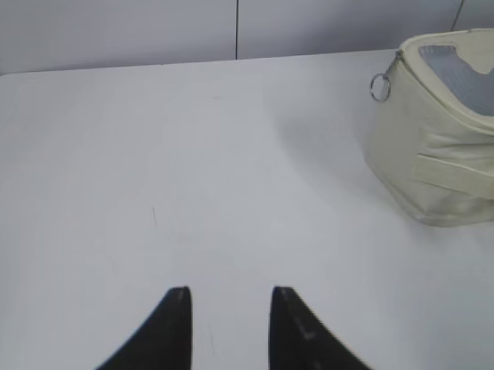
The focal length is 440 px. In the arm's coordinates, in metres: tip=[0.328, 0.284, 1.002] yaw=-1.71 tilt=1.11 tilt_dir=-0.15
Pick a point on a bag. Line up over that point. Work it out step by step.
Bag: at (438, 156)
Where the gripper would land: below the picture
Error right in the picture ≈ 0.196 m
Error up in the picture ≈ 0.245 m
Picture right, in the arm's axes = (cos(yaw), sin(yaw)) = (cos(-1.71), sin(-1.71)) = (-0.139, -0.990)
Picture up, in the arm's axes = (-sin(yaw), cos(yaw)) = (0.990, -0.139)
Move = error right × picture right + error up × picture up = 0.196 × (-0.139, -0.990) + 0.245 × (0.990, -0.139) = (0.215, -0.228) m
New position = tip + move = (0.328, 0.284) + (0.215, -0.228) = (0.543, 0.056) m
Length of the move = √(0.215² + (-0.228)²) = 0.313 m
Lined up to begin with (within 0.02 m)? 0.313 ≥ 0.02, so no
